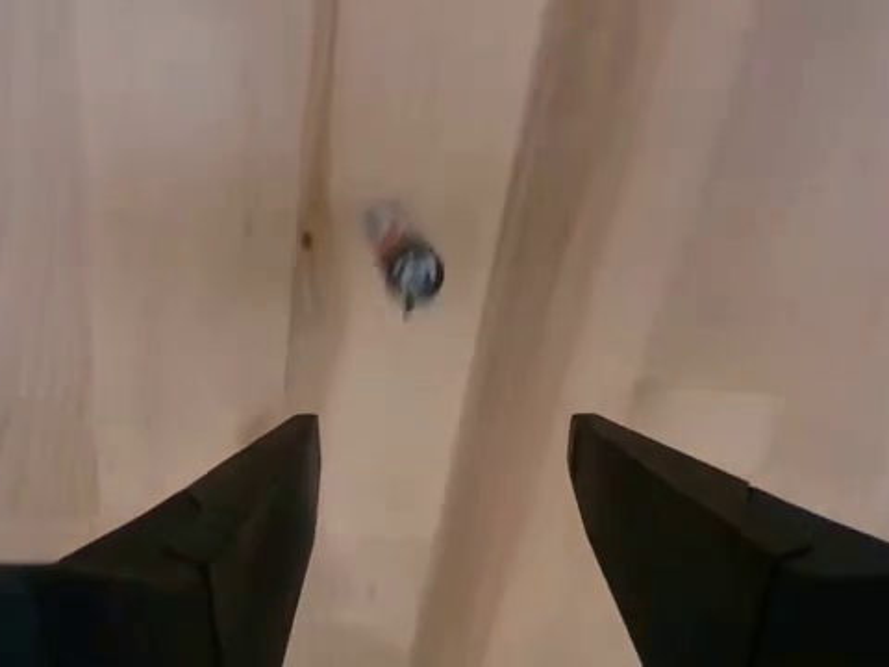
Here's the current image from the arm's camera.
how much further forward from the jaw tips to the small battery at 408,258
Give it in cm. About 5 cm along the axis.
